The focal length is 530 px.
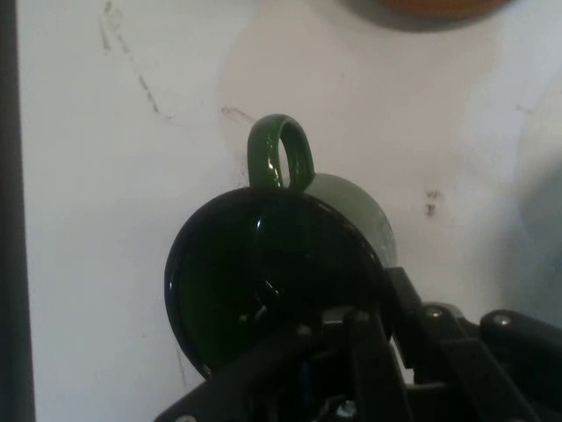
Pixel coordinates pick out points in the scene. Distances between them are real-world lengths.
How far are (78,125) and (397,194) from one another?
21.4 cm

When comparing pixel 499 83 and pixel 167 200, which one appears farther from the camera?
pixel 167 200

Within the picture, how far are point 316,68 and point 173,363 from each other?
212 millimetres

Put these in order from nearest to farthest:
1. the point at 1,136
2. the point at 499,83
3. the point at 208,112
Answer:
the point at 499,83 → the point at 208,112 → the point at 1,136

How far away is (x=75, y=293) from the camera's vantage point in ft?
1.220

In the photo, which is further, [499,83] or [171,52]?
[171,52]

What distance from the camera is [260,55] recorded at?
31.6cm

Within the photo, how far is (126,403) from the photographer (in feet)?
1.213

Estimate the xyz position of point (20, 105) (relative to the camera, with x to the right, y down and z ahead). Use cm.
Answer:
(-18.0, -7.2, 37.0)

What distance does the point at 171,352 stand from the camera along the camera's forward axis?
356 mm

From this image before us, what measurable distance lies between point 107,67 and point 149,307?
0.159 metres

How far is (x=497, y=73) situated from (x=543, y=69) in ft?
0.071

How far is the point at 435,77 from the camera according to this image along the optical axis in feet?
0.949

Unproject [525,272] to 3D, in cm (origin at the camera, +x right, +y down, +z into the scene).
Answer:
(13.0, 3.3, 28.7)

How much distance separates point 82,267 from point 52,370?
8.2 centimetres

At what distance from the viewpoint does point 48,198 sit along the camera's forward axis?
370 mm

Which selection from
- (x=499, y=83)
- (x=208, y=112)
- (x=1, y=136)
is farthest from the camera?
(x=1, y=136)

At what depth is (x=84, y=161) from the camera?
359 mm

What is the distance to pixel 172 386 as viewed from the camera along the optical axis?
1.173ft

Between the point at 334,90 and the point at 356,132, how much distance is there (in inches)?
1.07

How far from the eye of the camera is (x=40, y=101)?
1.194 feet

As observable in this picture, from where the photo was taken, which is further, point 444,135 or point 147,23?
point 147,23

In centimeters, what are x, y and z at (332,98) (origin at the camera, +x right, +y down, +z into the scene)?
(2.9, -6.5, 30.7)
